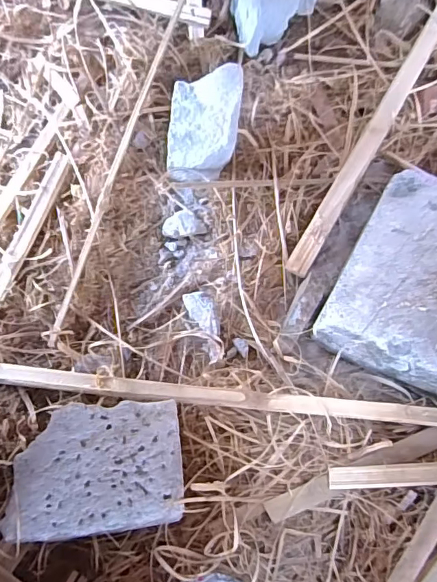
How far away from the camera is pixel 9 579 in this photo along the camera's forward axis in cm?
41.0

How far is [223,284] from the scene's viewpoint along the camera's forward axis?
0.557 meters

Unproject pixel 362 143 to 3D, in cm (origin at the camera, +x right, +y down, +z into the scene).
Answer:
(17.2, -16.9, 60.1)

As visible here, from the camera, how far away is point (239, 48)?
643 mm

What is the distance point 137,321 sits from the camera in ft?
1.776

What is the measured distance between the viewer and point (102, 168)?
22.78 inches

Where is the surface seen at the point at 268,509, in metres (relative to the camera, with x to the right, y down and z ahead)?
(0.050, 0.219, 0.443)

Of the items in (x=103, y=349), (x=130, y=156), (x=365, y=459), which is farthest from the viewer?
(x=130, y=156)

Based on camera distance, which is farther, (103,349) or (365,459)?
(103,349)

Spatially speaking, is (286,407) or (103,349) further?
(103,349)

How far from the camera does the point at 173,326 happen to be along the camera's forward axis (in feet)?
1.769

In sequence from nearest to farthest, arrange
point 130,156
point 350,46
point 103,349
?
point 103,349 → point 130,156 → point 350,46

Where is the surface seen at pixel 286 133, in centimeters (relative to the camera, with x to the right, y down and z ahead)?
(8.4, -18.6, 62.3)

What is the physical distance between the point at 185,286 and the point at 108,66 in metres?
0.275

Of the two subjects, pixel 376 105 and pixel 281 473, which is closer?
pixel 281 473

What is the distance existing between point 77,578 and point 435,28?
75.5 cm

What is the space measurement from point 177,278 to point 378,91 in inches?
13.71

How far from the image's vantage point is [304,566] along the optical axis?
1.436 ft

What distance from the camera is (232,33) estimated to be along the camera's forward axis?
687 mm

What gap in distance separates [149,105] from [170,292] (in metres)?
0.225

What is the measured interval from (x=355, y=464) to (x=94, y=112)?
482 millimetres

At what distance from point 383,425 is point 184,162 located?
367mm

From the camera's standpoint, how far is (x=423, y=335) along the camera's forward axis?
0.455m
